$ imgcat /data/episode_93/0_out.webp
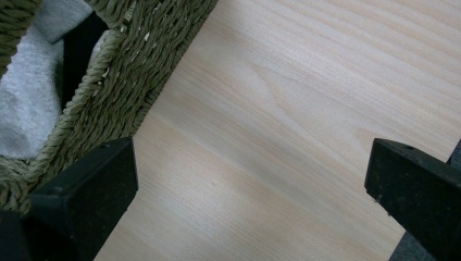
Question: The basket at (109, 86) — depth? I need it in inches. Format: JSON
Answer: {"answer_in": 4.8}

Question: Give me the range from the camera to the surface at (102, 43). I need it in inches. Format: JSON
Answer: {"answer_in": 4.2}

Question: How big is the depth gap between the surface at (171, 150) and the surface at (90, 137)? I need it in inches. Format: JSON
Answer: {"answer_in": 1.7}

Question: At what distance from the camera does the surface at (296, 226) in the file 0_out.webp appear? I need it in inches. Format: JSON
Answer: {"answer_in": 6.3}

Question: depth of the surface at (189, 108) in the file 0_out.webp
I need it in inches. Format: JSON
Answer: {"answer_in": 6.8}

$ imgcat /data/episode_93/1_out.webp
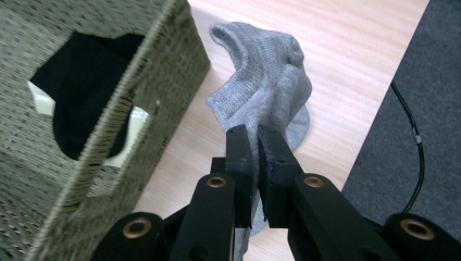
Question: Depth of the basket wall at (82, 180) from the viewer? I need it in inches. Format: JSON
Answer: {"answer_in": 6.4}

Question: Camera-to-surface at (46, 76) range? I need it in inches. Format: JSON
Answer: {"answer_in": 10.6}

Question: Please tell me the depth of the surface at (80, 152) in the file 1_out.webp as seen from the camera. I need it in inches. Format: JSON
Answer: {"answer_in": 9.5}

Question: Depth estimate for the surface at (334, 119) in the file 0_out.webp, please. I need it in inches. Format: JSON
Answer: {"answer_in": 6.4}

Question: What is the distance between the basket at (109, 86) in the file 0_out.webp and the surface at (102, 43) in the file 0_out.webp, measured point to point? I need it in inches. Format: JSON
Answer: {"answer_in": 0.9}

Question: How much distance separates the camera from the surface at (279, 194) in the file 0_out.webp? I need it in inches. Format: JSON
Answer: {"answer_in": 6.4}

